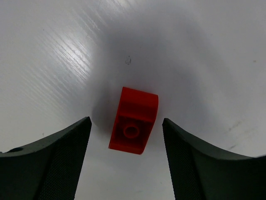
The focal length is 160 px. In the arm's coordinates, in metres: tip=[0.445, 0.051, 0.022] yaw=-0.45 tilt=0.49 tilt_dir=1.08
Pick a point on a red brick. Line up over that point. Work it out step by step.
Red brick: pixel (134, 120)
Going straight down, the gripper lands at: (125, 120)
Error right in the image ≈ 0.007 m
Error up in the image ≈ 0.006 m
Image right, in the arm's axes = (cos(yaw), sin(yaw)) = (cos(-0.45), sin(-0.45)) = (0.900, -0.435)
Image up, in the arm's axes = (-sin(yaw), cos(yaw)) = (0.435, 0.900)
Move = error right × image right + error up × image up = 0.007 × (0.900, -0.435) + 0.006 × (0.435, 0.900) = (0.009, 0.002) m
Goal = tip + move = (0.445, 0.051) + (0.009, 0.002) = (0.454, 0.053) m
Length of the move = √(0.009² + 0.002²) = 0.009 m
Lined up before the move (within 0.02 m)? 0.009 < 0.02, so yes
